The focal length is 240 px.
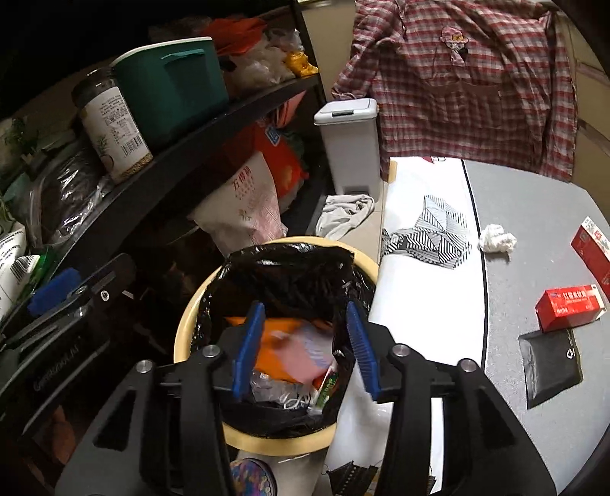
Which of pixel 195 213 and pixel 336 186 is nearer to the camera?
pixel 195 213

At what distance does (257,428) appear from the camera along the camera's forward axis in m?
0.197

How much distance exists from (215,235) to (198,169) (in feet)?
0.459

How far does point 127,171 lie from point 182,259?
0.779 ft

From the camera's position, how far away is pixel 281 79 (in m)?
0.652

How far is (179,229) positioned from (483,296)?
441mm

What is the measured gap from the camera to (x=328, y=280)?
30.9 cm

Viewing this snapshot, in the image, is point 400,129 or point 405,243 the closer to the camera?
point 405,243

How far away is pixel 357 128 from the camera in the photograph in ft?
2.081

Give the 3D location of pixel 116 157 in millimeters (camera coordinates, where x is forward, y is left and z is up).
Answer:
(192, 221, 109)

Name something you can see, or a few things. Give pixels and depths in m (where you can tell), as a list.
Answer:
- crumpled tissue (495, 239): 0.191 m
- cream bin (183, 335): 0.269 m
- hanging plaid shirt (458, 75)
- black pouch (551, 365)
- grey table (533, 214)
- rag (344, 207): 0.812 m

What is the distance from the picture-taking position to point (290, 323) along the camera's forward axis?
41.3 cm

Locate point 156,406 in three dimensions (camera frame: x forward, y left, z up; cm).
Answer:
(5.2, 4.9, -5.1)

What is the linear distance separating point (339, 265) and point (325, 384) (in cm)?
23.6

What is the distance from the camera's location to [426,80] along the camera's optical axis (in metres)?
0.587

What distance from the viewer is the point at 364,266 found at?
0.276 meters

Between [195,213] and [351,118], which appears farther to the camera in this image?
[351,118]

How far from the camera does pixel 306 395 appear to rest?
0.375 m
